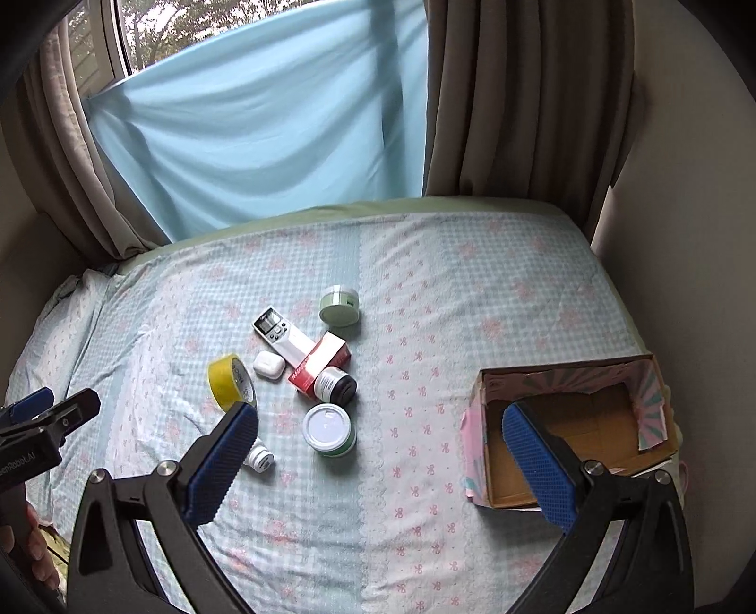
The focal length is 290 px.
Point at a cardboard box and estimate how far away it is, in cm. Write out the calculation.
Pixel: (329, 353)
Opposite edges: (299, 389), (342, 339)
Apparent size = sqrt((342 - 299)**2 + (389 - 339)**2) = 66 px
Physical size ~ 10.6 cm
Depth = focal length * physical size / apparent size = 290 * 10.6 / 66 = 46.6 cm
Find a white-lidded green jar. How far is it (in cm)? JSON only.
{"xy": [329, 433], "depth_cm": 36.9}
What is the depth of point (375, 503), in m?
0.35
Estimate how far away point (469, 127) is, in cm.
58.8
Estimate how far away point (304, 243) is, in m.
0.66
